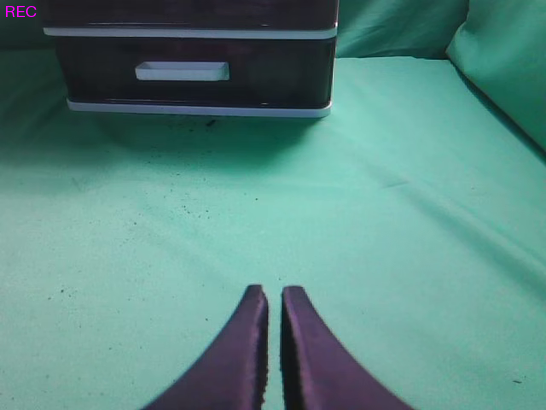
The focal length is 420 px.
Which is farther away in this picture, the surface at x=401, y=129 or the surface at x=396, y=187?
surface at x=401, y=129
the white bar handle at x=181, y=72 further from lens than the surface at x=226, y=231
Yep.
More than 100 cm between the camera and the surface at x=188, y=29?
Nope.
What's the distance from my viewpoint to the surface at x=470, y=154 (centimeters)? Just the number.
40.6
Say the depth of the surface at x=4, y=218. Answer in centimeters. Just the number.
34.5
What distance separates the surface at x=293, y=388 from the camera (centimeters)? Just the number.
8.2
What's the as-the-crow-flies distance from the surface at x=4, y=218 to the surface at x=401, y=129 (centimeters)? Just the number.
38.3
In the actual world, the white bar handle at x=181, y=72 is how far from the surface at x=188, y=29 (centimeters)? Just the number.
4.3
